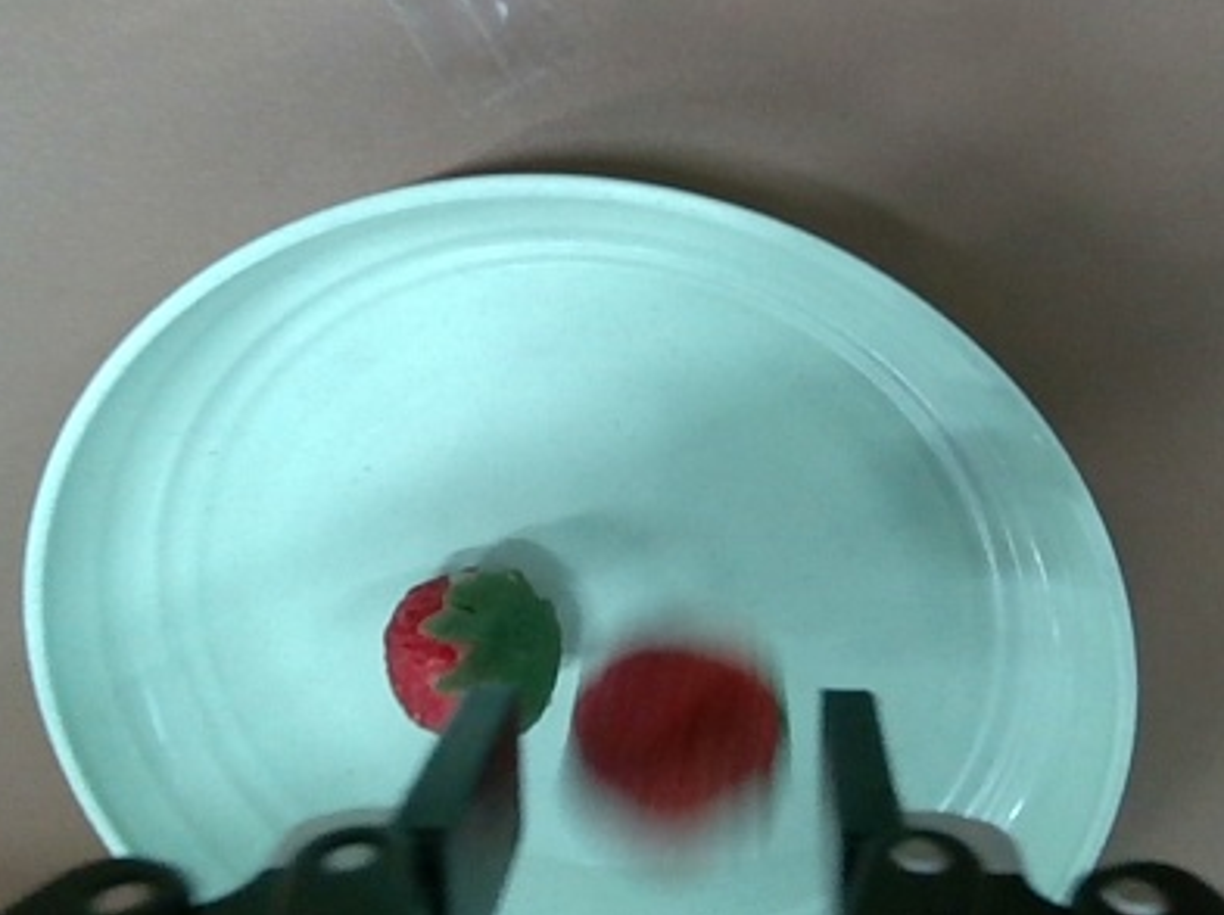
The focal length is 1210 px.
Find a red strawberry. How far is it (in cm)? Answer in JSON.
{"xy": [674, 723], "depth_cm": 18.7}
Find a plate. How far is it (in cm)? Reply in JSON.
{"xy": [630, 387], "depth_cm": 21.3}
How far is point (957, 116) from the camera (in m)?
0.199
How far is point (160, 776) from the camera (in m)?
0.234
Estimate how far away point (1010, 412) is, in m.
0.190
